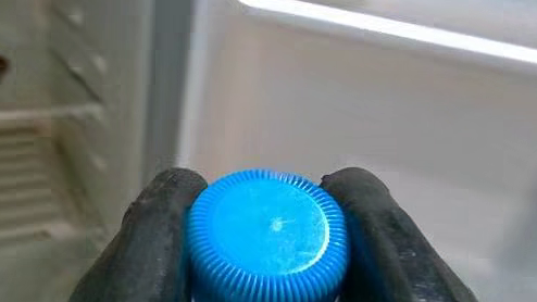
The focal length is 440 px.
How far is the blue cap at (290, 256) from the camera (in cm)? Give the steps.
Physical span: about 2.7 cm
Opposite edges: (190, 256), (347, 256)
Span in pixels = 347 - 190 = 157 px
Distance = focal length * physical span / span in pixels = 440 * 2.7 / 157 = 7.6 cm
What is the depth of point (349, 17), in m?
0.258
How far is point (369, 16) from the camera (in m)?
0.255
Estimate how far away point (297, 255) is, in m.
0.073
